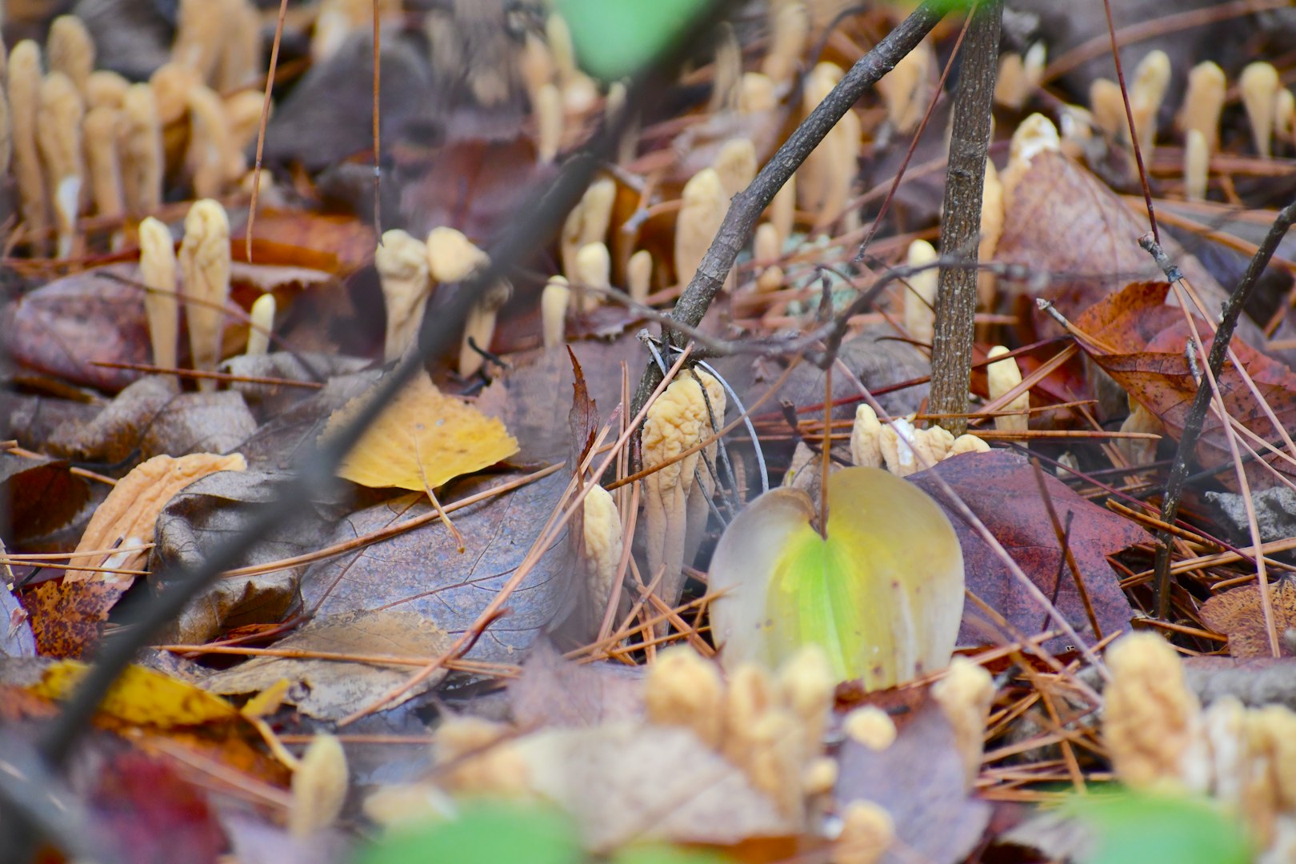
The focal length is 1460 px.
range to the fallen leaf at (450, 570)	37.0 cm
the green seedling leaf at (842, 579) width	5.4 cm
the green seedling leaf at (842, 579) distance to camera	31.8 cm
est. length of the club-shaped fungus at (670, 478)	6.2 cm
